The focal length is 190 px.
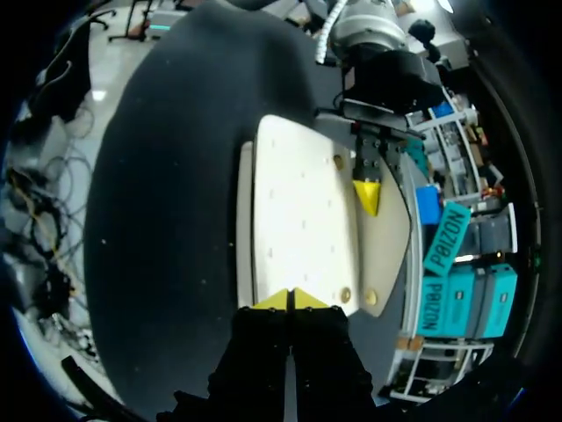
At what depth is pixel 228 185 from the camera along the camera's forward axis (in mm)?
183

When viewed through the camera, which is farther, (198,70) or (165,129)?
(198,70)

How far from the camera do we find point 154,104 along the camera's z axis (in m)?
0.130

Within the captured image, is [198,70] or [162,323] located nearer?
[162,323]

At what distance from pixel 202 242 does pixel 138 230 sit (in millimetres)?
63

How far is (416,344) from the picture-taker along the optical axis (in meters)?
0.691

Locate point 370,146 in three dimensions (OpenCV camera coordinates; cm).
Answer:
(8.1, -7.3, 16.6)

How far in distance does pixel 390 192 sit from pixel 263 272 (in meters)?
0.135

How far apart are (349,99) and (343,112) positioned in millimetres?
17

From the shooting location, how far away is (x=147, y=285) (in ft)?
0.387

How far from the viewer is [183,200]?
0.495 feet

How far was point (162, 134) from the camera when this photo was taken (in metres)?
0.139

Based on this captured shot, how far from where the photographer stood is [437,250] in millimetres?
678

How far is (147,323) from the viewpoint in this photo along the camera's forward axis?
0.356 ft

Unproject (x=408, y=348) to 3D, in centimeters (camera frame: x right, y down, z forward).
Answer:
(68.9, 75.6, 72.1)

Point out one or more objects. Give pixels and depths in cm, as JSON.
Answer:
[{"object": "beige panel", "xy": [394, 232], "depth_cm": 15.3}]

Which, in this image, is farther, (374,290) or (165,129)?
(374,290)

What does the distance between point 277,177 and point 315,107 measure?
23.9 cm
